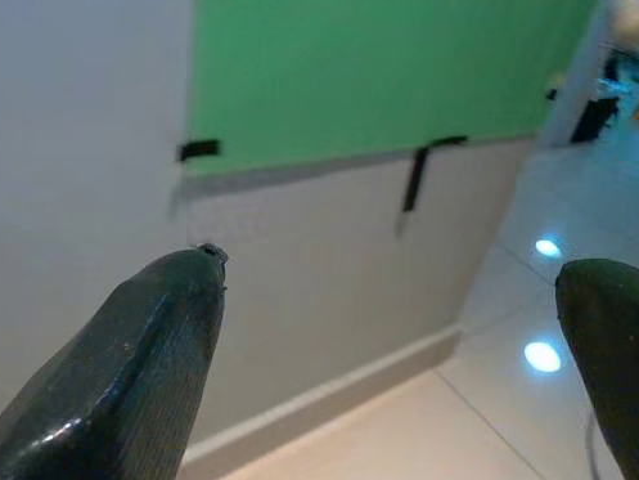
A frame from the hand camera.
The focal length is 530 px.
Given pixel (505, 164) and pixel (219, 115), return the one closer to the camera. pixel (219, 115)
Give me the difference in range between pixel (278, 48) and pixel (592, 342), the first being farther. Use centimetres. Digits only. 36.4
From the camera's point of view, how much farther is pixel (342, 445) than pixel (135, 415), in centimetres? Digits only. 79.7
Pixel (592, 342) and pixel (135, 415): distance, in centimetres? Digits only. 7.1
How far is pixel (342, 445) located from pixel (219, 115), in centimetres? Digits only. 61.2
